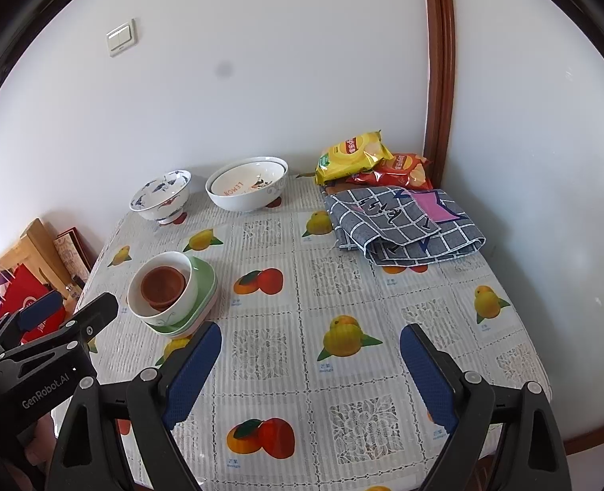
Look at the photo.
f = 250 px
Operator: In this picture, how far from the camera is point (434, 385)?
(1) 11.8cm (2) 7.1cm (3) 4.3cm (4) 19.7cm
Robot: (2)
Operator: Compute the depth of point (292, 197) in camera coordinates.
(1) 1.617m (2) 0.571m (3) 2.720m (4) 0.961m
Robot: (2)
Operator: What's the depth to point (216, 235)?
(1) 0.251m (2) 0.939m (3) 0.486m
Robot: (3)
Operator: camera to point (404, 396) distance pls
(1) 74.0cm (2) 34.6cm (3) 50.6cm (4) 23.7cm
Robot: (4)
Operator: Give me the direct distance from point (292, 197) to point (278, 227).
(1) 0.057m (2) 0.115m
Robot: (2)
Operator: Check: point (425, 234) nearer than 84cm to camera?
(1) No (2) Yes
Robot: (2)
